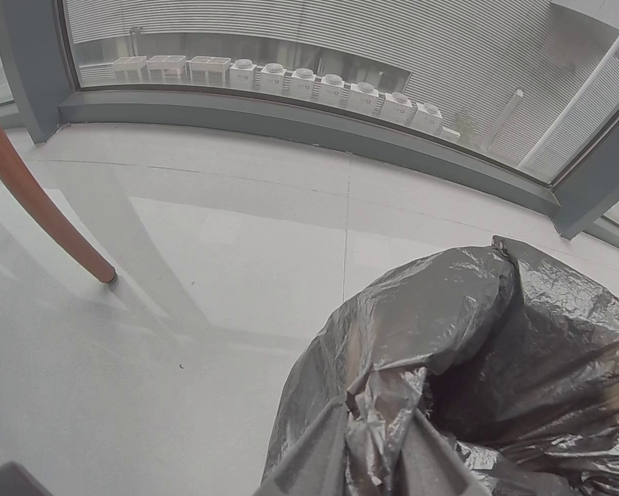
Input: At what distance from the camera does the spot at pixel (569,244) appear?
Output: approx. 54.5 centimetres
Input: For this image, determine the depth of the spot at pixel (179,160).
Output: approx. 50.1 centimetres
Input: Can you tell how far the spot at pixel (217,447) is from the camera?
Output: approx. 24.8 centimetres
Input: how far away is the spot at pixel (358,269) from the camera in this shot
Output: approx. 40.1 centimetres
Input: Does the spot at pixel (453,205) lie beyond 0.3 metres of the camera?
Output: yes
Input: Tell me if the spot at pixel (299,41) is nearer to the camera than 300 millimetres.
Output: no
